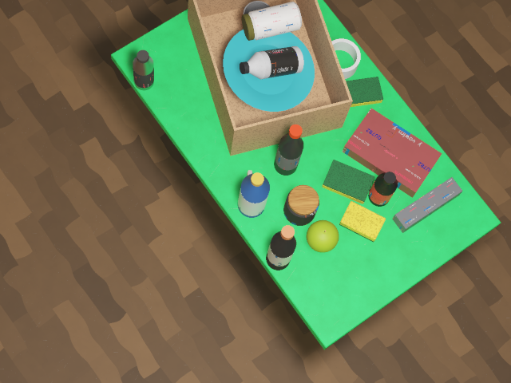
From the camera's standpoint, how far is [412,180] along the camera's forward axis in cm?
274.6

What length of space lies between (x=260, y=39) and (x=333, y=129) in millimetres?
296

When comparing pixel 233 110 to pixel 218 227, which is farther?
pixel 218 227

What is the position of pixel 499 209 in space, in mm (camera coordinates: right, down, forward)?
(797, 59, 3586)

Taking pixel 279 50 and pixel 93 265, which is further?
pixel 93 265

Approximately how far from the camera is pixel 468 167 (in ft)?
11.892

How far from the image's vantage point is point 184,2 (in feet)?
12.268

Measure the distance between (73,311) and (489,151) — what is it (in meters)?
1.453

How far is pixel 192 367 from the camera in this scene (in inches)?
131.57

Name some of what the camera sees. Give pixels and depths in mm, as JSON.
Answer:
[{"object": "jar", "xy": [271, 21], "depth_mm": 2731}]

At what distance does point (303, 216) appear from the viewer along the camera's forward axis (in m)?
2.656

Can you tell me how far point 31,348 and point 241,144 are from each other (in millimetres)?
1061

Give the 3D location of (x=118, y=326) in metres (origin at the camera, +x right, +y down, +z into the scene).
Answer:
(-0.420, 0.415, 3.364)

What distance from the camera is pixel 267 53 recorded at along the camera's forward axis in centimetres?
271.6

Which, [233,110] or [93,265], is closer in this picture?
[233,110]

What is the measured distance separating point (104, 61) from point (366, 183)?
4.124 feet

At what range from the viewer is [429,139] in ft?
9.291

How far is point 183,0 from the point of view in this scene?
3742mm
